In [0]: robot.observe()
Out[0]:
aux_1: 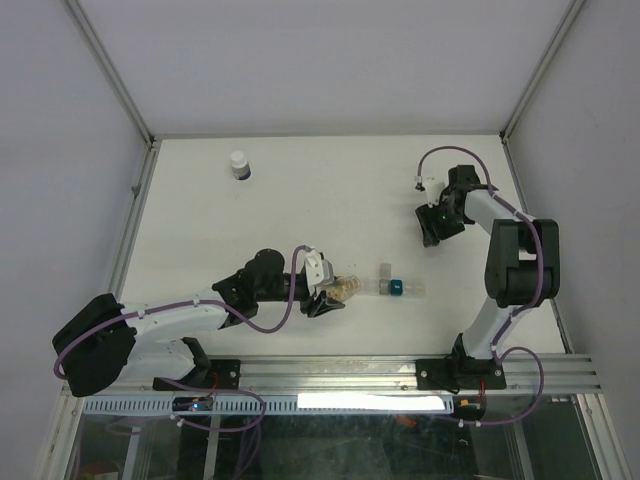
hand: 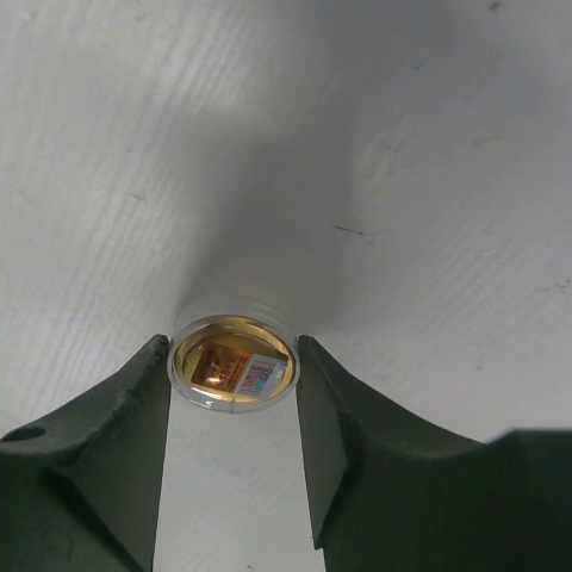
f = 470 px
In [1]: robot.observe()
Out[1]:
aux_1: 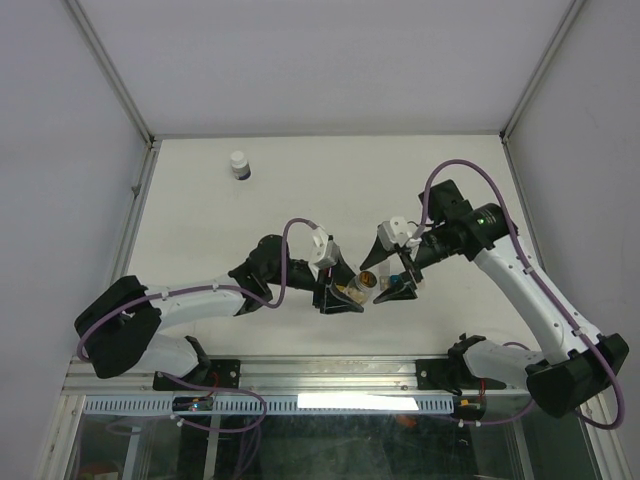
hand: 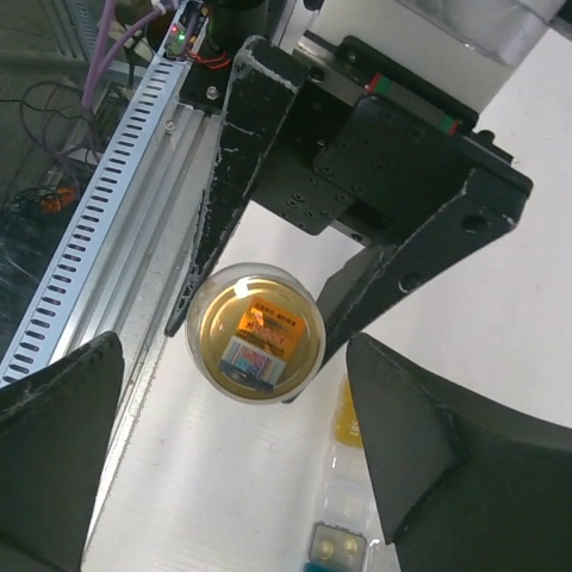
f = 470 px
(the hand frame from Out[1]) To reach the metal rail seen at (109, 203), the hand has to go left.
